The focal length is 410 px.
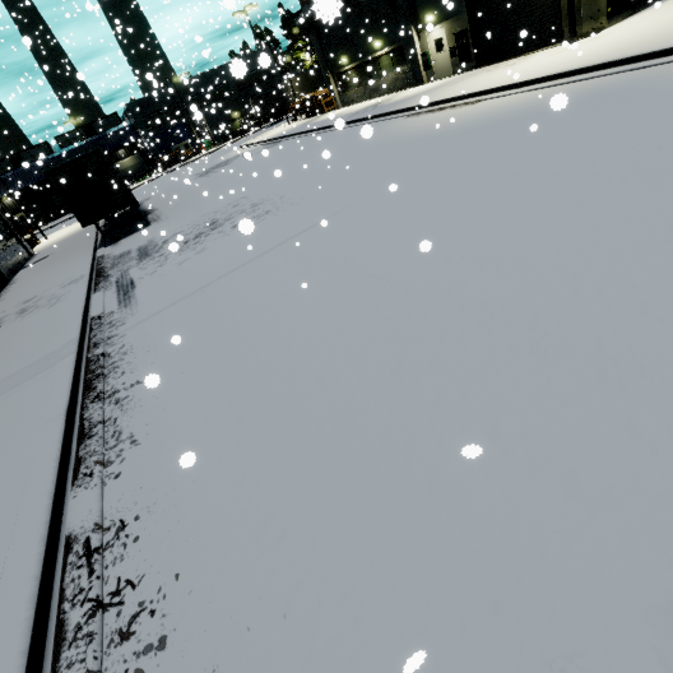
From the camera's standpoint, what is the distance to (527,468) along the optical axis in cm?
299

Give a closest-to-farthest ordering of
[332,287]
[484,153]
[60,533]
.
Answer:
1. [60,533]
2. [332,287]
3. [484,153]

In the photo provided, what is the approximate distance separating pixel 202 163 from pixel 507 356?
157ft

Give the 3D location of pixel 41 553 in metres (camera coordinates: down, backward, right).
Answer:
(1.92, -3.61, -2.63)

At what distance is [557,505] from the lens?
272cm

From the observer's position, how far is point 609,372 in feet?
11.1

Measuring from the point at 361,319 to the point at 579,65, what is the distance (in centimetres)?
1245

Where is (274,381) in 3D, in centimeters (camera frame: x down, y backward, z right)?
(54, -496, -76)

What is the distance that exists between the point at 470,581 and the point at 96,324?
9533 mm

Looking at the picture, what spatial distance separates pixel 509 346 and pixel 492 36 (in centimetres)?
2345

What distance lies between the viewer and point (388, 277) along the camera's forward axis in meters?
6.16

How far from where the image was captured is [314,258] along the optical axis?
7.95 metres

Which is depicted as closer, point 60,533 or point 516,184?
point 60,533

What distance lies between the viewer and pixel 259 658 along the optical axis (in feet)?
8.55

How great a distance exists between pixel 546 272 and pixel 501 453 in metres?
2.62

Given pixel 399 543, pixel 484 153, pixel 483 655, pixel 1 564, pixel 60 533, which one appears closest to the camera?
pixel 483 655

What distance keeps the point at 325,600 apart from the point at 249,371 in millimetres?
3115

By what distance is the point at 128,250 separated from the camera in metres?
16.4

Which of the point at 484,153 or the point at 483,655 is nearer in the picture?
the point at 483,655

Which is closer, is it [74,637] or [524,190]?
[74,637]

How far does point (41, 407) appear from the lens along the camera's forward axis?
6.20 metres

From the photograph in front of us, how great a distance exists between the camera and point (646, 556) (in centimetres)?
234

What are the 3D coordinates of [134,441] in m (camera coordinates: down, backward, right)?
(1.29, -5.02, -2.51)
